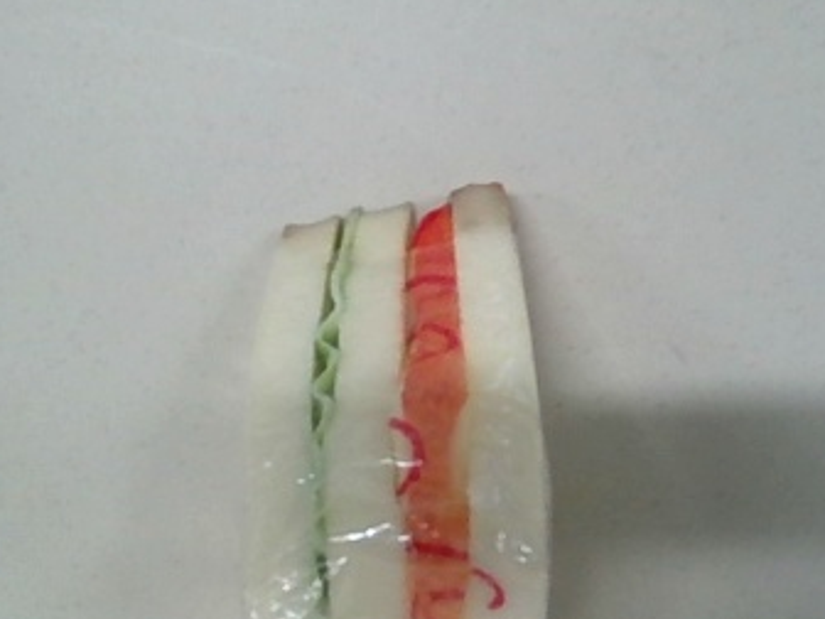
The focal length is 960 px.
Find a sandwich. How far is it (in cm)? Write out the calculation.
Position in the image: (401, 544)
Edge pixels: (246, 596), (546, 596)
Size in pixels = 546 - 246 = 300 px
True size ≈ 4.5 cm
Depth = focal length * true size / size in pixels = 960 * 4.5 / 300 = 14.4 cm
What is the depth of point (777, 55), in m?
0.188
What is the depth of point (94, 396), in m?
0.208
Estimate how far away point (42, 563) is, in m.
0.216
